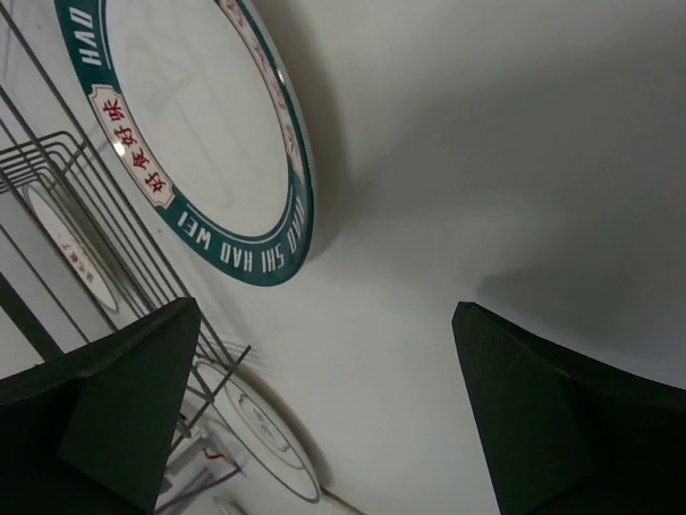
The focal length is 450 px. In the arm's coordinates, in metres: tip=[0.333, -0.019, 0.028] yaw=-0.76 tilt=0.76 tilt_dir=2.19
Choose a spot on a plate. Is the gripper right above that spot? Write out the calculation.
Plate: at (248, 415)
Spot straight below the gripper: (391, 256)
Gap right in the picture ≈ -0.155 m
Gap up in the picture ≈ -0.331 m
Picture right, in the arm's axes = (cos(yaw), sin(yaw)) = (cos(-0.76), sin(-0.76)) = (0.725, -0.689)
Picture up, in the arm's axes = (-sin(yaw), cos(yaw)) = (0.689, 0.725)
Move = gap right · picture right + gap up · picture up = -0.155 · (0.725, -0.689) + (-0.331) · (0.689, 0.725) = (-0.340, -0.133) m
Goal = tip + move = (0.333, -0.019) + (-0.340, -0.133) = (-0.007, -0.152) m
Distance to move = √((-0.340)² + (-0.133)²) = 0.365 m
Lined up (within 0.02 m)? 0.365 ≥ 0.02, so no
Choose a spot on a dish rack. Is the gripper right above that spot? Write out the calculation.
Dish rack: at (120, 234)
Spot straight below the gripper: (391, 256)
Gap right in the picture ≈ -0.300 m
Gap up in the picture ≈ -0.156 m (as if seen from straight overhead; perspective puts the point's pixel above the landing spot)
Picture right, in the arm's axes = (cos(yaw), sin(yaw)) = (cos(-0.76), sin(-0.76)) = (0.725, -0.689)
Picture up, in the arm's axes = (-sin(yaw), cos(yaw)) = (0.689, 0.725)
Move = gap right · picture right + gap up · picture up = -0.300 · (0.725, -0.689) + (-0.156) · (0.689, 0.725) = (-0.325, 0.094) m
Goal = tip + move = (0.333, -0.019) + (-0.325, 0.094) = (0.008, 0.075) m
Distance to move = √((-0.325)² + 0.094²) = 0.338 m
Lined up (within 0.02 m)? 0.338 ≥ 0.02, so no
